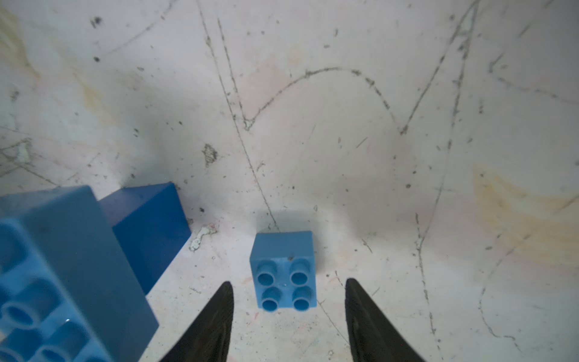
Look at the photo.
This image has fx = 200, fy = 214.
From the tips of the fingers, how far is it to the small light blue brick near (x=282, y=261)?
1.3 cm
